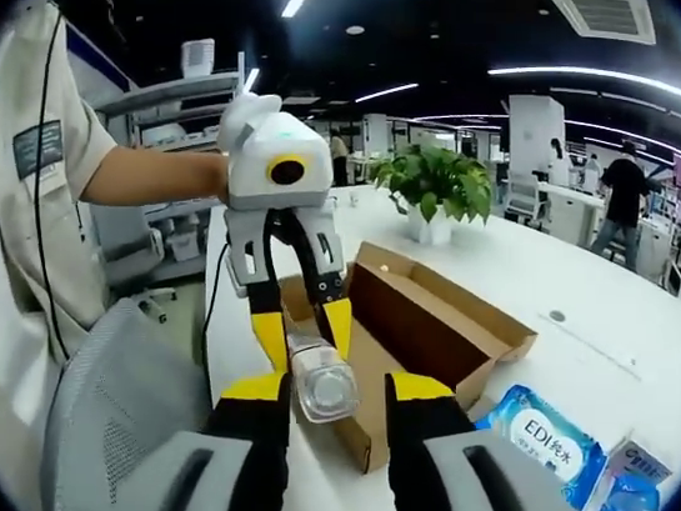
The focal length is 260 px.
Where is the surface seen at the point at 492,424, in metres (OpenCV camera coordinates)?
(0.153, 0.168, 0.190)

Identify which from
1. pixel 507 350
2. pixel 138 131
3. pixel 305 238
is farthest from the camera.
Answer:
pixel 138 131

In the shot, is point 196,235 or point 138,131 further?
point 138,131

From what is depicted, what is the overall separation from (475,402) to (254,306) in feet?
0.867

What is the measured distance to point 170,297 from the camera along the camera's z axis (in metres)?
1.929

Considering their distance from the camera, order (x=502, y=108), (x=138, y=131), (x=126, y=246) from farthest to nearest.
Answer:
(x=502, y=108)
(x=138, y=131)
(x=126, y=246)

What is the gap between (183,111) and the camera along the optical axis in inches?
105.77

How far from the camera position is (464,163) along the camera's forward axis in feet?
2.094

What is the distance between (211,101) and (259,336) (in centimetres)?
368.2

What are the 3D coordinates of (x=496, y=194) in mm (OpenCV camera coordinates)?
(2739, -1081, 3952)

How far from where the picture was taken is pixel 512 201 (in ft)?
9.067

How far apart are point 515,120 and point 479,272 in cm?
559.9

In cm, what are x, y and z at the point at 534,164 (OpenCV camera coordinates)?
(387.9, -183.9, 399.2)

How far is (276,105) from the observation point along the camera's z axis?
174 mm

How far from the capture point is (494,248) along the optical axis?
0.721m

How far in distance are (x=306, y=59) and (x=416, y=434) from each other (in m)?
4.610

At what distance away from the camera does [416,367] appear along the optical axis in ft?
1.063

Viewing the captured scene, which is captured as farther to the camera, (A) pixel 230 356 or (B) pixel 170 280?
(B) pixel 170 280

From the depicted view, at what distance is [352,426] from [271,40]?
388.2 cm

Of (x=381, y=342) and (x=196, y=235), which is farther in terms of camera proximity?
(x=196, y=235)

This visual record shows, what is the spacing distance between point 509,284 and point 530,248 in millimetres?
323

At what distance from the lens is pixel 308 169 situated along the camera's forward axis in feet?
0.549

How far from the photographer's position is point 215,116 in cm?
317.1
